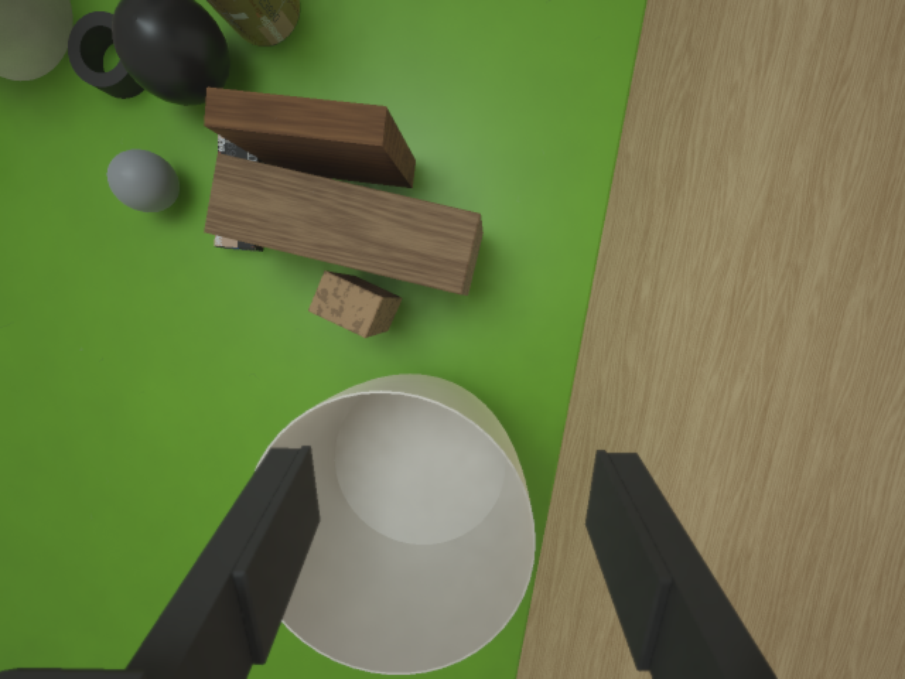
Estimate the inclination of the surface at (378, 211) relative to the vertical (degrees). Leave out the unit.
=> 90
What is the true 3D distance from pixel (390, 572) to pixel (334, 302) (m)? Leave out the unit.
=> 0.20
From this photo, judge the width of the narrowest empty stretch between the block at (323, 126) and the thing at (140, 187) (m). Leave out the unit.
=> 0.07
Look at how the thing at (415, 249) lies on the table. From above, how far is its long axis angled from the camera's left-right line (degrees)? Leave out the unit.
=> 14
